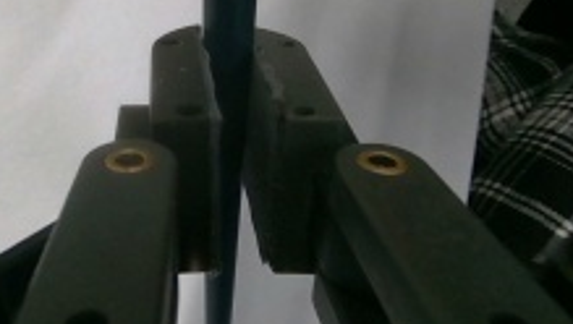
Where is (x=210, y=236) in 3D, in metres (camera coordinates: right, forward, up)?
(-0.012, 0.087, -0.011)

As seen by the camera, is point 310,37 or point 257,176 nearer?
point 257,176

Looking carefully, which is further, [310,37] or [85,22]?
[310,37]

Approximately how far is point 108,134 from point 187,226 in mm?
103

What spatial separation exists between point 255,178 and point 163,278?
44mm

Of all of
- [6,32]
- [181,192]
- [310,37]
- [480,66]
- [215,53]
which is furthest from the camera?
[480,66]

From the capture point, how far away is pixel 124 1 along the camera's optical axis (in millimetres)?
201

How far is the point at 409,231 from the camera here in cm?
7.0

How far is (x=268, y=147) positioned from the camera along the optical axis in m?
0.093

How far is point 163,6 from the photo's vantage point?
0.206 metres

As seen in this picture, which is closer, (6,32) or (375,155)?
(375,155)

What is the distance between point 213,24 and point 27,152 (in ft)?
0.315

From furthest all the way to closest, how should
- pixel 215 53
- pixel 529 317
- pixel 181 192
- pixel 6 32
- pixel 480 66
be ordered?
1. pixel 480 66
2. pixel 6 32
3. pixel 215 53
4. pixel 181 192
5. pixel 529 317

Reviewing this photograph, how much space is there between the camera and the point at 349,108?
0.698 ft

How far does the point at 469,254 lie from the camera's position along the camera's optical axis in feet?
0.220

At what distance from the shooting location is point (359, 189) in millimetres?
77

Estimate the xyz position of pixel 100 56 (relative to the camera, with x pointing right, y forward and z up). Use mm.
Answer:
(-64, 189, 37)

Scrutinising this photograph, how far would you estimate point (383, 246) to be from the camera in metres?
0.068

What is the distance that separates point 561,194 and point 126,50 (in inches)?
6.85

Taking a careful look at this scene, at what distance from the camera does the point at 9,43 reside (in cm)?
18.0

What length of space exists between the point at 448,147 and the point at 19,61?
0.510 feet

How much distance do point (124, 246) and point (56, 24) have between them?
15.3 centimetres

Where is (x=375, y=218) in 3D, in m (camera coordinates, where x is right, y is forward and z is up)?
(0.010, 0.072, -0.007)
